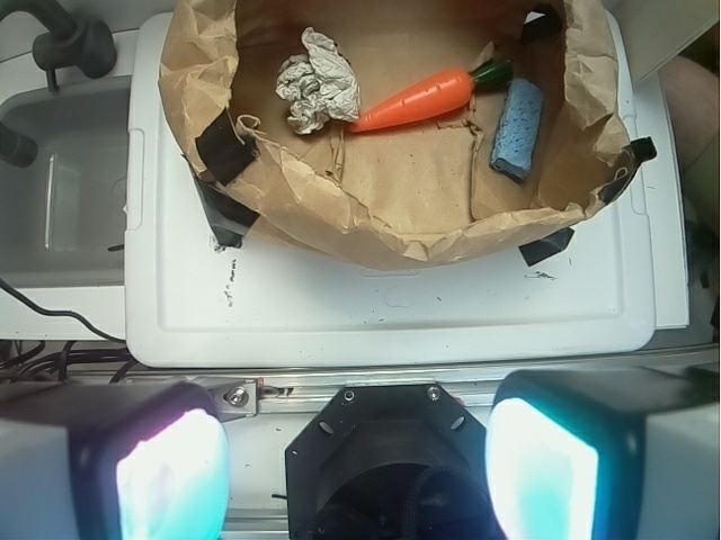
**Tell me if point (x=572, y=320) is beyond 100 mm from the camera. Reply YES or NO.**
YES

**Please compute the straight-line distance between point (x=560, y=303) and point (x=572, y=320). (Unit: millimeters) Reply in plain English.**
distance from point (x=560, y=303) to point (x=572, y=320) is roughly 16 mm

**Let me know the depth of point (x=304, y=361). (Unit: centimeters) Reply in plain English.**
The distance from the camera to point (x=304, y=361) is 27.7 cm.

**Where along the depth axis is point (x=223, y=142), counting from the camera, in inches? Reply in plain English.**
In this image, the depth of point (x=223, y=142) is roughly 6.6 in.

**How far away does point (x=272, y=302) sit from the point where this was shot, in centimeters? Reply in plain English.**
Point (x=272, y=302) sits 28.0 cm from the camera.

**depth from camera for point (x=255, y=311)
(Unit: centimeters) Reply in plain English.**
Along the camera's viewing axis, point (x=255, y=311) is 28.0 cm out.

